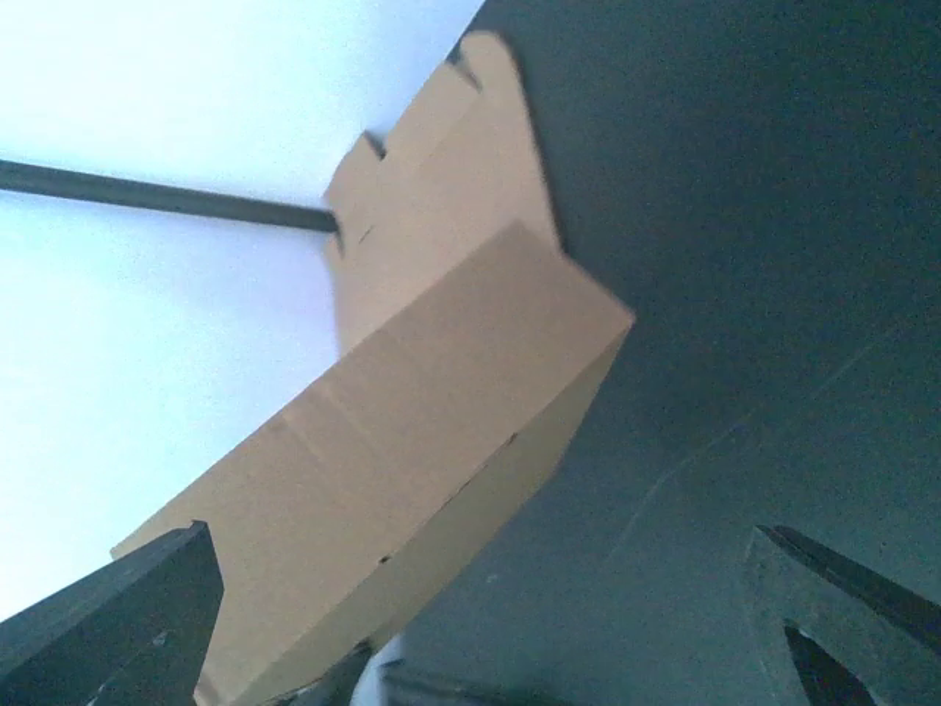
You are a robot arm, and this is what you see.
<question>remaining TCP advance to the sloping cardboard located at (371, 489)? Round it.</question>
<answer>Approximately 8 cm</answer>
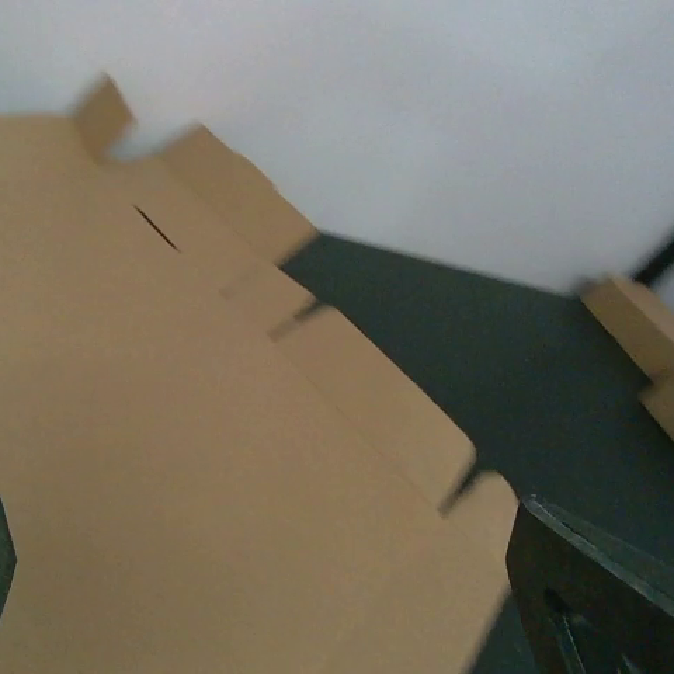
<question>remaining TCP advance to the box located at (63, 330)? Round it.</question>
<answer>Approximately 26 cm</answer>
